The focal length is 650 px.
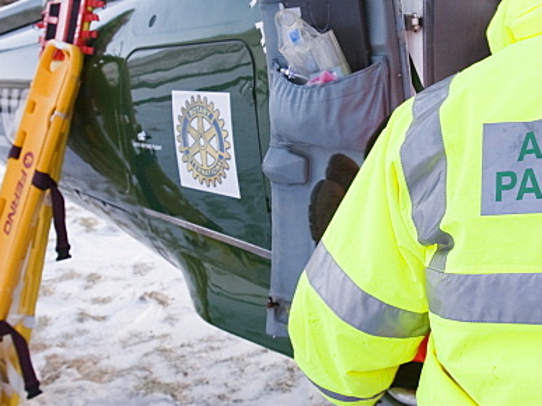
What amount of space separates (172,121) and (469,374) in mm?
1741

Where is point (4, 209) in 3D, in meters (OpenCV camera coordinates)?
(-1.10, 0.02, 3.05)

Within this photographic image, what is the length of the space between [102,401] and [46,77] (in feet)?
5.05

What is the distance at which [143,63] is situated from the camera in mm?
2540

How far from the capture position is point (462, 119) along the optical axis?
34.9 inches

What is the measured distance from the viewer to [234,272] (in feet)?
7.93

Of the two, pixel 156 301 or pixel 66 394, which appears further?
pixel 156 301

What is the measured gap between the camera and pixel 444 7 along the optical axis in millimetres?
1895

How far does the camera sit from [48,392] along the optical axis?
3506 millimetres

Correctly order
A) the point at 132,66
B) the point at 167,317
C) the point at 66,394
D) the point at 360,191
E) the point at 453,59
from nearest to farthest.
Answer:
the point at 360,191 → the point at 453,59 → the point at 132,66 → the point at 66,394 → the point at 167,317

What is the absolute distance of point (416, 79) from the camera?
166 cm

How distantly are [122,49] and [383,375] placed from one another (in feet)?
6.20

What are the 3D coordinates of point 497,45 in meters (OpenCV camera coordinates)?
(0.37, -0.26, 0.99)

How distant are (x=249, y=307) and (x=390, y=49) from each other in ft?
3.89

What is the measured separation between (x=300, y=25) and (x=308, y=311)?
80 centimetres

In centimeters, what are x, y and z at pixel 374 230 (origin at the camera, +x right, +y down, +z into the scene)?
(17, 4, 103)

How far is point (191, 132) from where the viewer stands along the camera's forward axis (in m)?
2.33

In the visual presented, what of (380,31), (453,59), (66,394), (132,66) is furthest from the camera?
(66,394)

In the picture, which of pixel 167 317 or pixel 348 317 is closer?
pixel 348 317

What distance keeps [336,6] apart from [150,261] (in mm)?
3674

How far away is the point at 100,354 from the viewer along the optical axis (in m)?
3.81

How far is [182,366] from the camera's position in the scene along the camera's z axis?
11.7 feet

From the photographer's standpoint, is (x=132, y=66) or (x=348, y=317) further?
(x=132, y=66)
